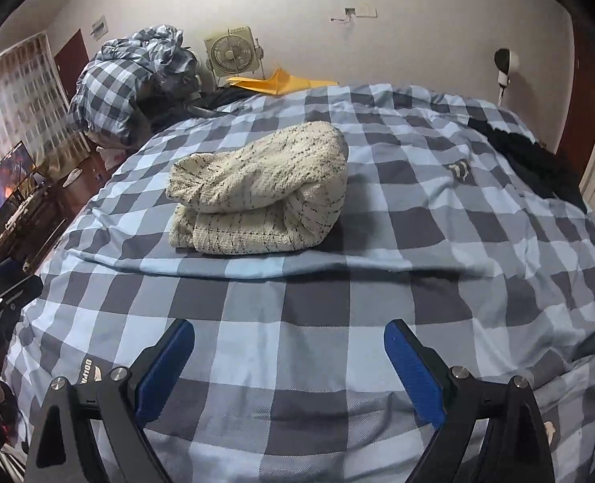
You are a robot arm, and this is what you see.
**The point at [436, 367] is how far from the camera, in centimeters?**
6.8 centimeters

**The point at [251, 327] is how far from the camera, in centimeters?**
18.7 centimeters

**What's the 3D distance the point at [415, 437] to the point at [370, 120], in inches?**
21.5 inches

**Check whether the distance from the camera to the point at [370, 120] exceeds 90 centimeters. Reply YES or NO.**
NO

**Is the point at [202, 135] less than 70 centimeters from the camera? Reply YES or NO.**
YES

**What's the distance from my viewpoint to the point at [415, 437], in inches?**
4.4 inches

